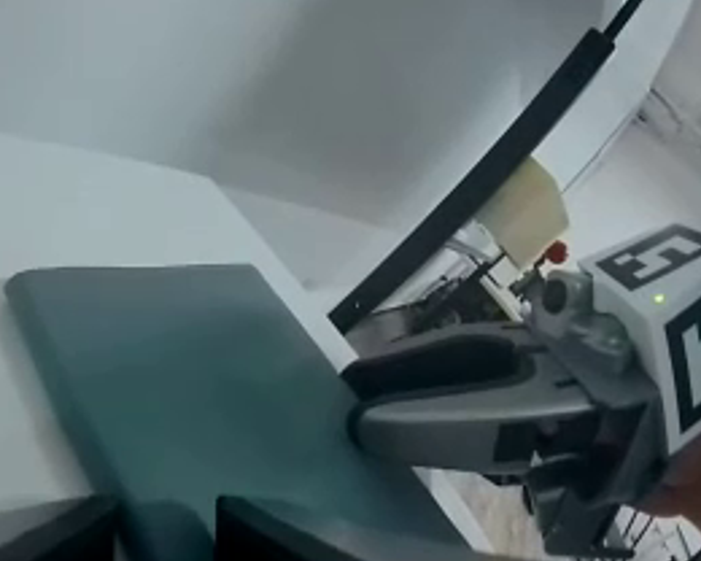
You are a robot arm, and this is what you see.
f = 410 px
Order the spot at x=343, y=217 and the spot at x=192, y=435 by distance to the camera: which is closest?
spot at x=192, y=435
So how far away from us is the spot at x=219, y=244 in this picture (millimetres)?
262
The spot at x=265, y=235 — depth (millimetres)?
934
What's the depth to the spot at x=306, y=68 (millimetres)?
604
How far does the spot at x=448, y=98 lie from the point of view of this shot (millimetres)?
1030
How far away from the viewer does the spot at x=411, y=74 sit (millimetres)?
829
